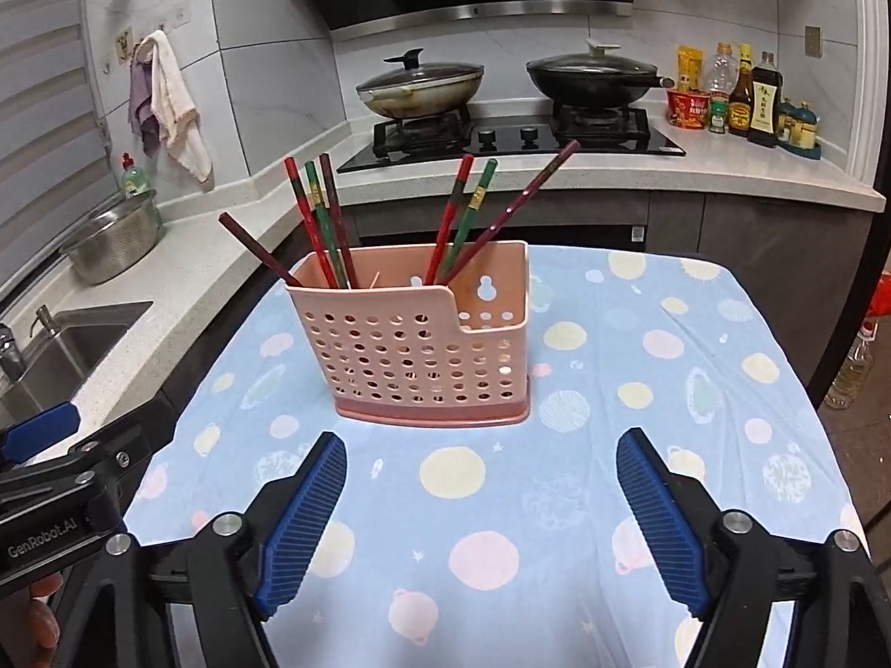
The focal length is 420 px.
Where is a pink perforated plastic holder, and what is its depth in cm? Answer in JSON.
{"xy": [405, 352], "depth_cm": 32.2}
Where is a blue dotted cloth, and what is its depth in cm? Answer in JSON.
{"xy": [480, 604], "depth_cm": 24.1}
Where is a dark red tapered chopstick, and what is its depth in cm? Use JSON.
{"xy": [545, 174], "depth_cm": 30.6}
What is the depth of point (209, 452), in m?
0.34
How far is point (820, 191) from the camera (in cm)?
64.9
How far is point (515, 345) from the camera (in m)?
0.32
